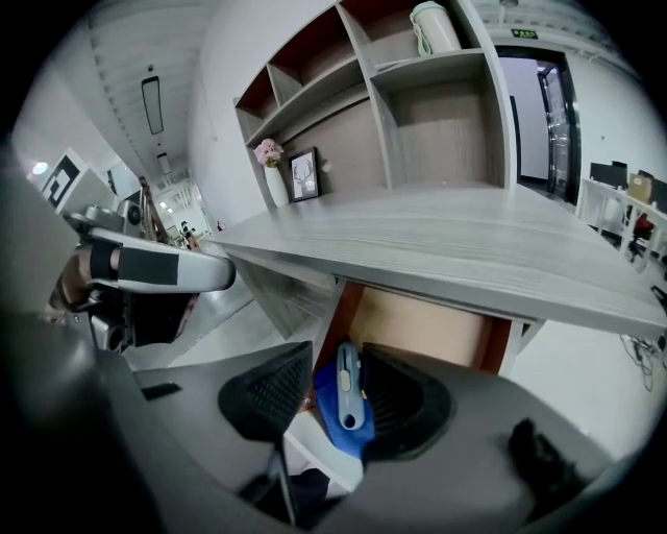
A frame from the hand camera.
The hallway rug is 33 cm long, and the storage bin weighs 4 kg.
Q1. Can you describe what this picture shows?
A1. A gripper with black fingers is by a small pale blue tool in front of a desk with an open drawer and shelves above, in a bright white room.

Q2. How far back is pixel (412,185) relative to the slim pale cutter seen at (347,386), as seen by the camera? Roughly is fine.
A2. Around 21 centimeters.

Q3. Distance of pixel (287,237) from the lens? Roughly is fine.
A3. Around 19 centimeters.

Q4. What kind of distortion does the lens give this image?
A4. Wide-angle fisheye distortion

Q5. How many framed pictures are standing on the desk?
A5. One

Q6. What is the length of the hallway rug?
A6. 33 cm

